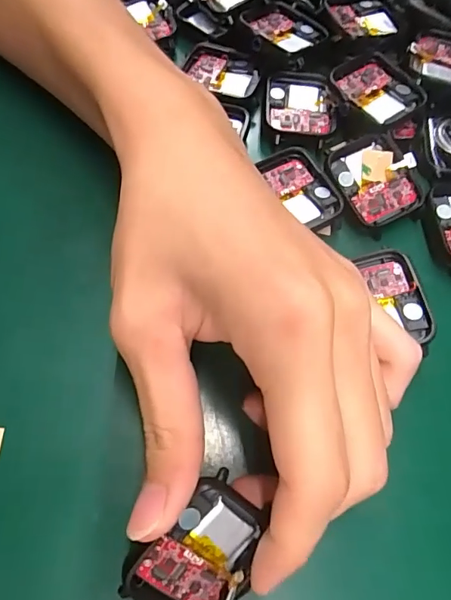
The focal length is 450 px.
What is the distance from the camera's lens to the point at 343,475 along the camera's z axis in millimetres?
125

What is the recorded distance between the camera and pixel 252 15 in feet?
0.797

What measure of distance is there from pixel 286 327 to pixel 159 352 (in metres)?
0.044

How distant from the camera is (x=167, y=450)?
5.40 inches

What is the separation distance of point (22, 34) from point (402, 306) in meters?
0.207

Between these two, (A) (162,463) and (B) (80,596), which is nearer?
(A) (162,463)

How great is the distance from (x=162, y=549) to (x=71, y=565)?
1.94 inches

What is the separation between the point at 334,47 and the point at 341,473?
0.699ft

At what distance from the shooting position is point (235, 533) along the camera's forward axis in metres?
0.149

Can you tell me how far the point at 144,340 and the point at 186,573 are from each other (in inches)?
3.00

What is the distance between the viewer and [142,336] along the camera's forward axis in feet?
0.459

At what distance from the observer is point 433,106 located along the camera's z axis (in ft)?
0.792

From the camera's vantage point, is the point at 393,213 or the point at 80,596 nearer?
the point at 80,596

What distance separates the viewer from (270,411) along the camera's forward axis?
4.93 inches

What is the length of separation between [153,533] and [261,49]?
22.9cm

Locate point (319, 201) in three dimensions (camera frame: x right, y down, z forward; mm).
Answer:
(43, -45, 209)

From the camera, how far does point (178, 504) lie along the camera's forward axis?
0.440 ft

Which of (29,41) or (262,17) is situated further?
(262,17)

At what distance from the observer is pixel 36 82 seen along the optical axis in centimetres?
22.4

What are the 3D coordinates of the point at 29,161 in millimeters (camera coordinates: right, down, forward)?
(-96, -68, 215)

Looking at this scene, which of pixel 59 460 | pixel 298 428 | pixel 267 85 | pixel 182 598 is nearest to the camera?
pixel 298 428

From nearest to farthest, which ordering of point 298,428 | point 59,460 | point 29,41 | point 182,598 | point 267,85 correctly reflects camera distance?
point 298,428 < point 182,598 < point 59,460 < point 29,41 < point 267,85

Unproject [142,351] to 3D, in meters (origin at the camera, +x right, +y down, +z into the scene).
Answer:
(-0.026, 0.016, 0.140)
